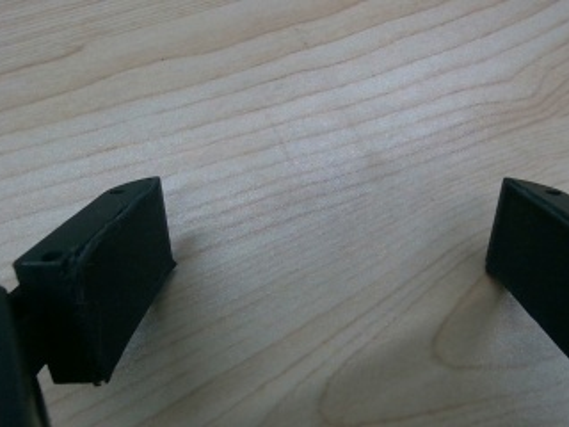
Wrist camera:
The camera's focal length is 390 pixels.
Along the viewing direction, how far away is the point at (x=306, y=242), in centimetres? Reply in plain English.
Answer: The camera is separated from the point at (x=306, y=242) by 10.3 cm.
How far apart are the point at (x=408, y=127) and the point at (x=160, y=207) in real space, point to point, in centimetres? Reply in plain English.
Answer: The actual distance between the point at (x=408, y=127) and the point at (x=160, y=207) is close to 7.6 cm.
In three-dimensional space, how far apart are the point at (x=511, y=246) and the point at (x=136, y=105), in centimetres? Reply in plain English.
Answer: The point at (x=136, y=105) lies at a distance from the point at (x=511, y=246) of about 11.1 cm.
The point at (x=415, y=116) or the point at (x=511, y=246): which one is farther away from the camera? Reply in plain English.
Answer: Measured from the camera, the farther of the point at (x=415, y=116) and the point at (x=511, y=246) is the point at (x=415, y=116).
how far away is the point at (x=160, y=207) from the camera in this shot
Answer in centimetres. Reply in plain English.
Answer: The camera is separated from the point at (x=160, y=207) by 8.6 cm.
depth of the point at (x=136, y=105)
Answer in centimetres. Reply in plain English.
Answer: The point at (x=136, y=105) sits 12.1 cm from the camera.
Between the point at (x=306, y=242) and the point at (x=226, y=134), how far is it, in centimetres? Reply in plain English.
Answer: A straight line from the point at (x=226, y=134) to the point at (x=306, y=242) would be 4.1 cm long.
